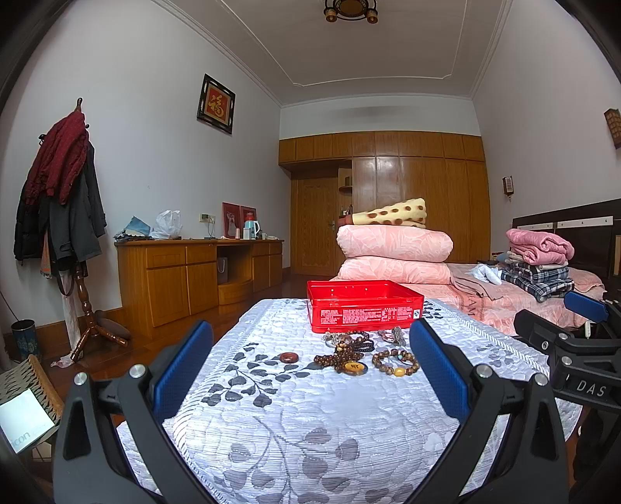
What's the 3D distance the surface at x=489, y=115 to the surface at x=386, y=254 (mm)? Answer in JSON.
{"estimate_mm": 3434}
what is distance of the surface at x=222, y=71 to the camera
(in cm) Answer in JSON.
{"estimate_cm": 232.2}
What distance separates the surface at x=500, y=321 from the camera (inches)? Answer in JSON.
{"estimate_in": 33.2}
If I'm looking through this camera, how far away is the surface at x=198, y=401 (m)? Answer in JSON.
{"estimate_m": 0.213}
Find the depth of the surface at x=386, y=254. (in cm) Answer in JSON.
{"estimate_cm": 125.1}
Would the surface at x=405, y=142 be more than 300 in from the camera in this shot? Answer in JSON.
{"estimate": false}
